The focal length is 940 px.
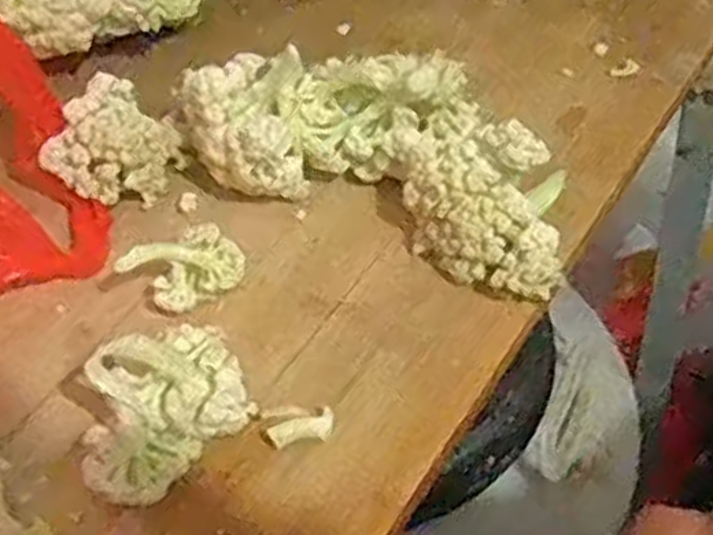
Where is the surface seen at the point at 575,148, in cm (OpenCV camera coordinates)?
(14.3, -7.7, 61.1)

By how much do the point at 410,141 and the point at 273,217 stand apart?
9.9 centimetres

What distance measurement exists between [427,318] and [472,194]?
73mm

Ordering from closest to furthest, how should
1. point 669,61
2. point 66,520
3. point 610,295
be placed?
point 66,520
point 669,61
point 610,295

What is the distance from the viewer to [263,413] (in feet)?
1.58

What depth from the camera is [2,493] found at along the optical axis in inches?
18.45

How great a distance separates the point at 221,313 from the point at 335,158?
0.12 m

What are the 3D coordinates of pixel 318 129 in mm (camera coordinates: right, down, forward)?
(-23, -84, 578)

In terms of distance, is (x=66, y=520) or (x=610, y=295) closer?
(x=66, y=520)

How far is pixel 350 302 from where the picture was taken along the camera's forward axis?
1.768 ft

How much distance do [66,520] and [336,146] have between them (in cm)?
26.2

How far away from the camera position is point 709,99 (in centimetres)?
66.6

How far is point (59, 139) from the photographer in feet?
1.95

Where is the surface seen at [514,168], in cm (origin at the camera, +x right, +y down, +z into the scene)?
(8.7, -5.5, 51.8)

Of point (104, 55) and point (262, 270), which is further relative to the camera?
point (104, 55)

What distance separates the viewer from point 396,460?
0.47 metres

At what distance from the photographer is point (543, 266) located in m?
0.51

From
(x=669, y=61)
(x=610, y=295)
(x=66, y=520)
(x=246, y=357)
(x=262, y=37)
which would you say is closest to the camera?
(x=66, y=520)

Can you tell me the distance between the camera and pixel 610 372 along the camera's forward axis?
0.69 m

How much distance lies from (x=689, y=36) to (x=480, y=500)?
362 mm

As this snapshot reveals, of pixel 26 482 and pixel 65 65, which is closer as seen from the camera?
pixel 26 482

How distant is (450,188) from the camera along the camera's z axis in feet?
1.70

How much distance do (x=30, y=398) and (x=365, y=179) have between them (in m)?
0.23
